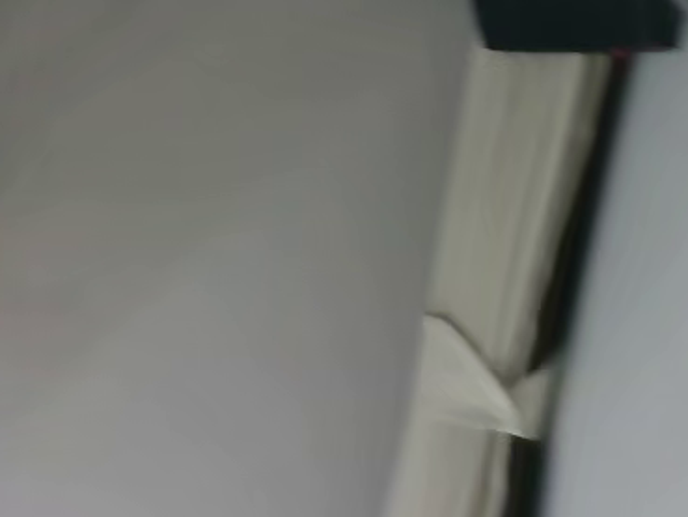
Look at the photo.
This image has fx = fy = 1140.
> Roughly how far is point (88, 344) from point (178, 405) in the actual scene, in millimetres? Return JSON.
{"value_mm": 126}
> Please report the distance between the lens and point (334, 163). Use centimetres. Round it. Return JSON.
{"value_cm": 129}
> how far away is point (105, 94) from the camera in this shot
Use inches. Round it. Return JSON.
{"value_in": 53}
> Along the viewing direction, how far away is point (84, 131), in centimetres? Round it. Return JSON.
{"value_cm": 134}
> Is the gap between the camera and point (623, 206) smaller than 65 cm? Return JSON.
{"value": false}
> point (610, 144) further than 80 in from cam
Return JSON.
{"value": false}
